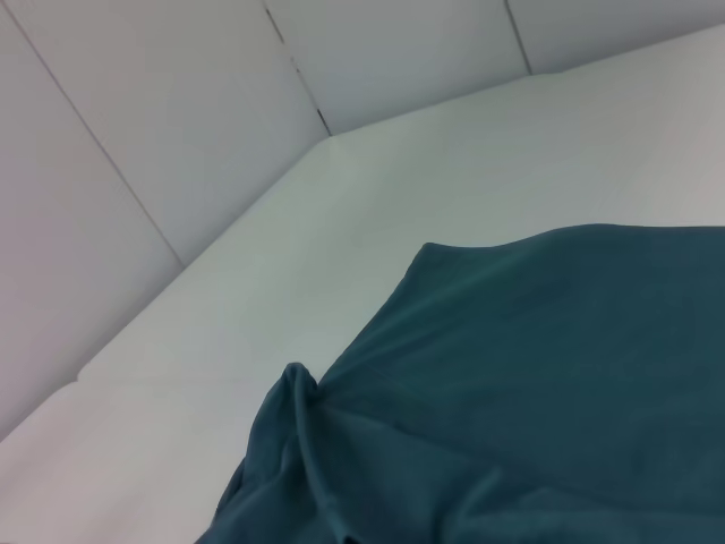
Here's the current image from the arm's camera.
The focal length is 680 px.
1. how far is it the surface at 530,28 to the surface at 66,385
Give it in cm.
71.7 cm.
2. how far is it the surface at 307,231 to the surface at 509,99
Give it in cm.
31.6 cm.
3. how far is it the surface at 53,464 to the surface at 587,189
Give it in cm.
54.3 cm.
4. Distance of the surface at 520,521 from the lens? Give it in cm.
34.6 cm.
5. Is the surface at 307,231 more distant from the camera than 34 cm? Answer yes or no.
Yes.
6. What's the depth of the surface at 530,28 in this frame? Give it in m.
0.896 m.
